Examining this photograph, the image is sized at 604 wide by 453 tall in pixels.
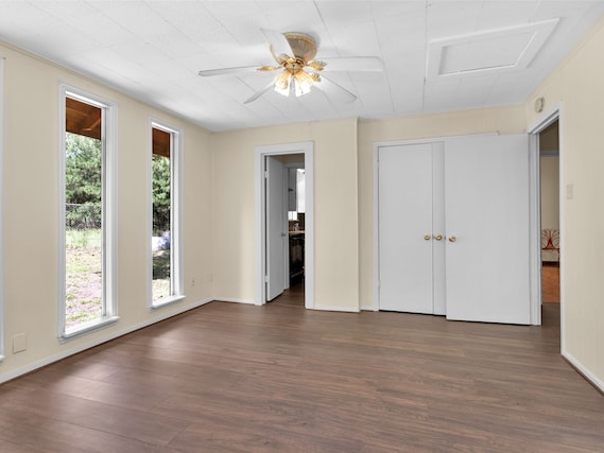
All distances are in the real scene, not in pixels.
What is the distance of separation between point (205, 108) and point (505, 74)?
2989mm

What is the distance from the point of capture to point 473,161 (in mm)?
3636

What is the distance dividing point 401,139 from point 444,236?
1277 mm

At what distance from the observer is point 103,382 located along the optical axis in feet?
7.54

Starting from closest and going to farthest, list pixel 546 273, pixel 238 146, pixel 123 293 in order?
pixel 123 293 < pixel 238 146 < pixel 546 273

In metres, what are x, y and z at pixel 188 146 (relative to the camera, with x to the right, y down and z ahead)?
(-1.46, -1.03, 4.27)

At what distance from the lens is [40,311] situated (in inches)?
100

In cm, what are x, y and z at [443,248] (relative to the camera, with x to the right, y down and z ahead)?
(168, 26, 390)

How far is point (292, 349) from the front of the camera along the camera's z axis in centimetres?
288

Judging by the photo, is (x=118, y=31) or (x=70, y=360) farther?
(x=70, y=360)

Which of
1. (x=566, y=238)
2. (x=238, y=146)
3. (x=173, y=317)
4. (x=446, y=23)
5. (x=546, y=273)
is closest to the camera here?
(x=446, y=23)

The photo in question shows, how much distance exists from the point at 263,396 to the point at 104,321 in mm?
1850

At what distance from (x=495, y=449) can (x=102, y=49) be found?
349 centimetres

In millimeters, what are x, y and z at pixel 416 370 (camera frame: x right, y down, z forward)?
(851, 1069, 2440)

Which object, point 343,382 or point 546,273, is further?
point 546,273

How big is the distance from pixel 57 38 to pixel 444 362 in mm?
3682

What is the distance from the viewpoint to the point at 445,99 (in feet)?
11.3

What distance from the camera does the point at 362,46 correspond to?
2.38m

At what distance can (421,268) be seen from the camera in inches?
157

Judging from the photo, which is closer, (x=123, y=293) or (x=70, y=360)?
(x=70, y=360)

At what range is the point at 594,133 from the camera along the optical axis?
7.10 ft

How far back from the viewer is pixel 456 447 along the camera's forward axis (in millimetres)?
1606

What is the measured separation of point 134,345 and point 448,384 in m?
2.64
